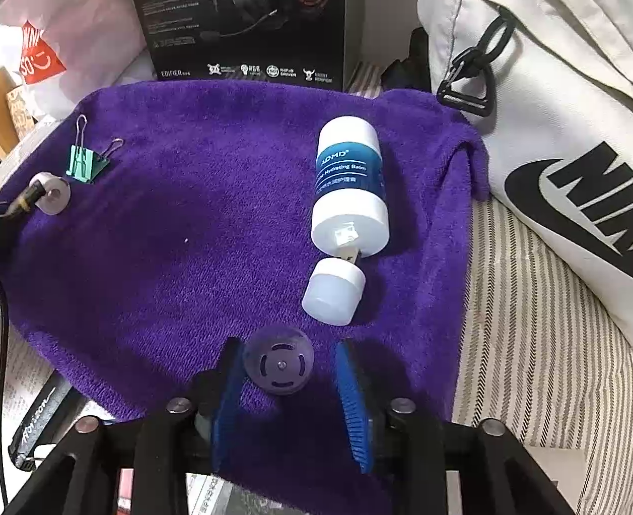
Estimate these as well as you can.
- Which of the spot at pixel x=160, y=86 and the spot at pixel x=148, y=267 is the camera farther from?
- The spot at pixel x=160, y=86.
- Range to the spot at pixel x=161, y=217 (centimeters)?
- 16.9 cm.
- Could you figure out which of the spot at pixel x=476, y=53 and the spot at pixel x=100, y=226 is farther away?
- The spot at pixel x=100, y=226.
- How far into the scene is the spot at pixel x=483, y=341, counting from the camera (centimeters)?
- 13.7 cm.
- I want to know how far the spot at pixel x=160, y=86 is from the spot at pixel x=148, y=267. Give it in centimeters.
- 16.4 cm.
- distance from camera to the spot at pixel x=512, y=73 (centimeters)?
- 11.2 cm.
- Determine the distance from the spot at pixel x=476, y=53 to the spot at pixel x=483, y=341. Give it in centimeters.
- 14.6 cm.
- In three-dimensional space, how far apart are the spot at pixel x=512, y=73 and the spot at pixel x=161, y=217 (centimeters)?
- 21.2 cm.
